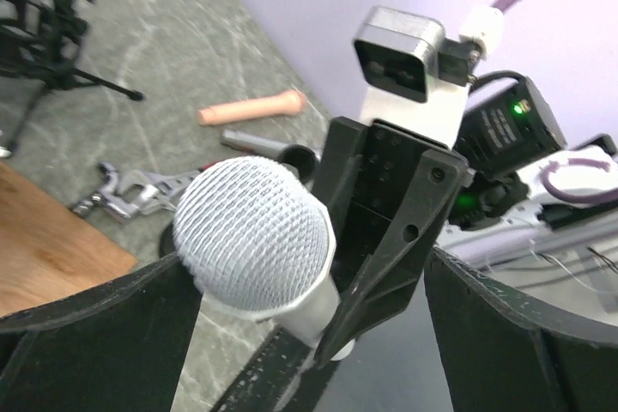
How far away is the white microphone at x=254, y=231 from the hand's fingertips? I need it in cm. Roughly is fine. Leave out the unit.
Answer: 4
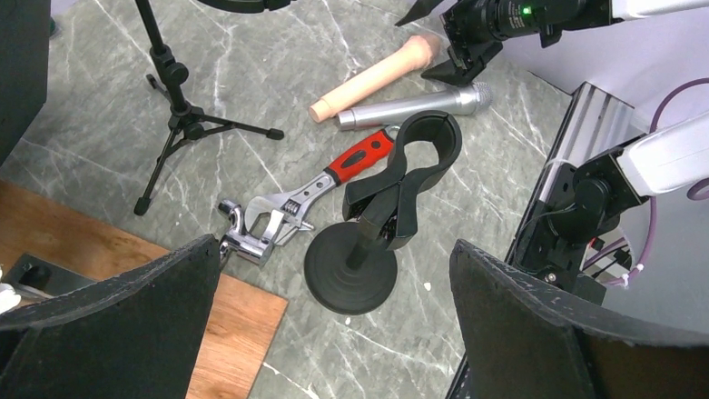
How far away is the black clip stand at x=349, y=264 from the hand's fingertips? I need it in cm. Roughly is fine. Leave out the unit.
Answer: 30
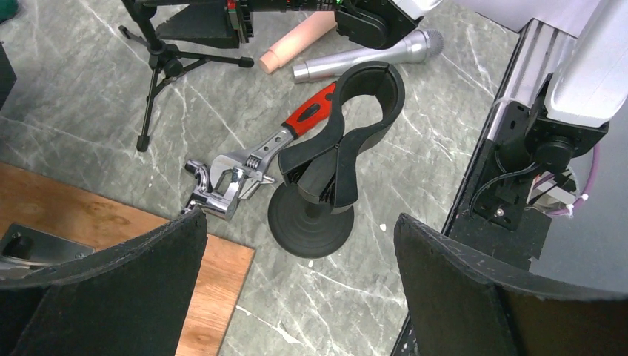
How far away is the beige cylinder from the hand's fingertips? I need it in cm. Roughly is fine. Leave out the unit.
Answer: 42
